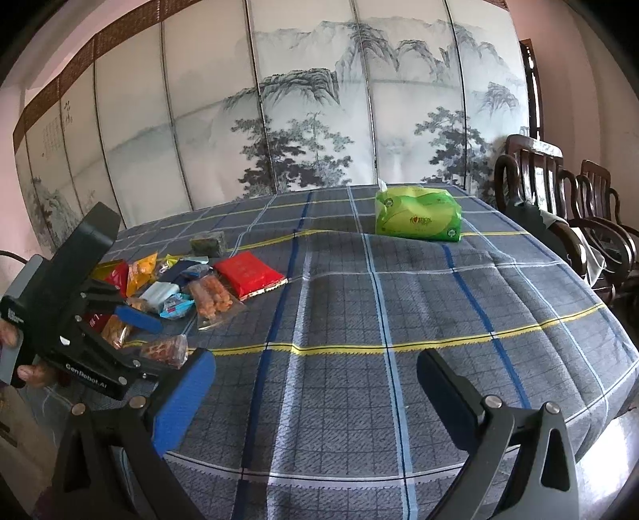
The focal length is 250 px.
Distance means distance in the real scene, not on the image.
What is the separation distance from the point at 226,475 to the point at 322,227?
409mm

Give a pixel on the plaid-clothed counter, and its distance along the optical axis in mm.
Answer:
(399, 321), 222 mm

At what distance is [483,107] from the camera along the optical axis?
0.785m

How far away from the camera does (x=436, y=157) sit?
100.3cm

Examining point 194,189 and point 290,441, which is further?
point 194,189

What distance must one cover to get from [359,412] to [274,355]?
0.289ft

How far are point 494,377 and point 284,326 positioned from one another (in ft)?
0.645

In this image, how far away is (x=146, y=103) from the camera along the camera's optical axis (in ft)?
2.622

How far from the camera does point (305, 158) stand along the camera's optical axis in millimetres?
1028

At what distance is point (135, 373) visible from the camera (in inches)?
5.84

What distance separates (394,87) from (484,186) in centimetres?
70.0

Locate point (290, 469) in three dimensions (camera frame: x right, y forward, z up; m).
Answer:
(-0.016, 0.120, -0.122)

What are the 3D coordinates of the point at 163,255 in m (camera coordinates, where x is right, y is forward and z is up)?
(-0.330, 0.462, 0.046)

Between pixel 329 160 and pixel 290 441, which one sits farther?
pixel 329 160

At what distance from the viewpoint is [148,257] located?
33.8 cm

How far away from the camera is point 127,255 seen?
51.7 cm

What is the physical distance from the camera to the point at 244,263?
1.070 ft

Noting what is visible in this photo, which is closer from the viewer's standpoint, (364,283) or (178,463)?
(178,463)
